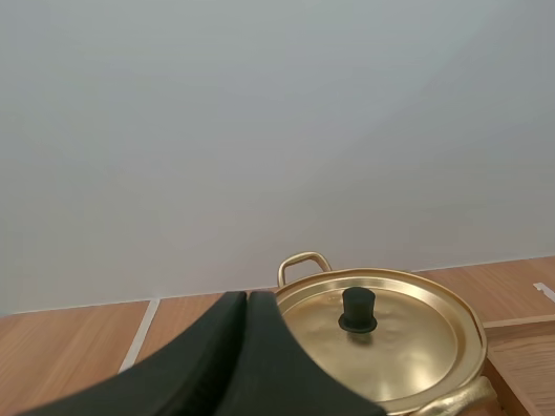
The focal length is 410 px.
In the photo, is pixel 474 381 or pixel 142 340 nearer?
pixel 474 381

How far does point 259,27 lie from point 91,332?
374 millimetres

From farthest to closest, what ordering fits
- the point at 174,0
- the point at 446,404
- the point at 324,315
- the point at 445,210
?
1. the point at 445,210
2. the point at 174,0
3. the point at 324,315
4. the point at 446,404

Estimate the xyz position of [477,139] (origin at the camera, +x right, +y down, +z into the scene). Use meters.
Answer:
(0.230, -0.079, 0.457)

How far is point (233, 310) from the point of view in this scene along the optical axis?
10.7 cm

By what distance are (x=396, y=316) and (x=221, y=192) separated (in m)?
0.247

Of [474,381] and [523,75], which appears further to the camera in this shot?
[523,75]

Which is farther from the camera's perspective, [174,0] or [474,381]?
[174,0]

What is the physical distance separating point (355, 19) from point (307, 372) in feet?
1.345

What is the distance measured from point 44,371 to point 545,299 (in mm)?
518

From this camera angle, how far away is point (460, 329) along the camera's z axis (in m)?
0.284

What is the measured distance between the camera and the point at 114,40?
0.410m

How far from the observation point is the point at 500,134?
1.497 ft

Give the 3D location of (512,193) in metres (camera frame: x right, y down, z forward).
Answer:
(0.285, -0.017, 0.481)

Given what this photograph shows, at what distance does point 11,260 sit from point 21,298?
5.3 centimetres

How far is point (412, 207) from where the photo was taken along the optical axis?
0.483 m

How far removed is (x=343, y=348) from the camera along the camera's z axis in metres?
0.275

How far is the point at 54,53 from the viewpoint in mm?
413

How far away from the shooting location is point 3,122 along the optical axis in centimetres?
43.5

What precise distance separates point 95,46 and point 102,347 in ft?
1.009

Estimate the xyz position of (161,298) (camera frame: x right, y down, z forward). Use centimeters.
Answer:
(-14.5, 11.3, 51.4)

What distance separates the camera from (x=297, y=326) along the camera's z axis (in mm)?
310

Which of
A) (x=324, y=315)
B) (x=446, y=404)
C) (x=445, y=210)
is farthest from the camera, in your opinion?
(x=445, y=210)
